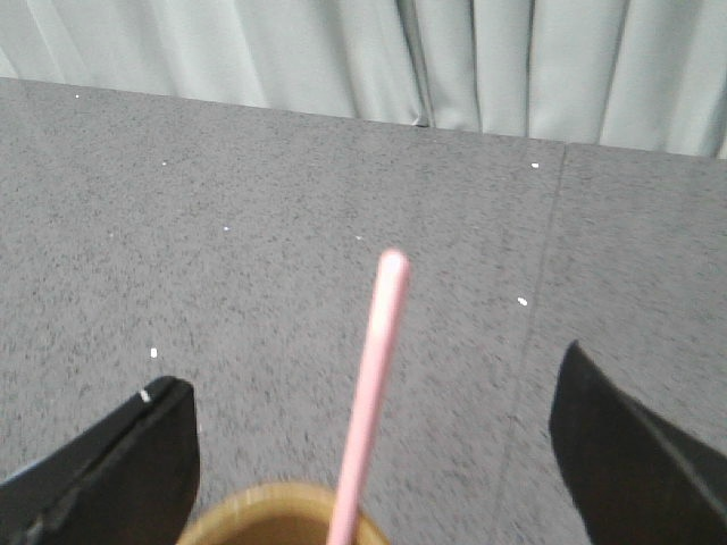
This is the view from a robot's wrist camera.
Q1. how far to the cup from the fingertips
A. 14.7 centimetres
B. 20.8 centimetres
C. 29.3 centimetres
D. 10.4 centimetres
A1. D

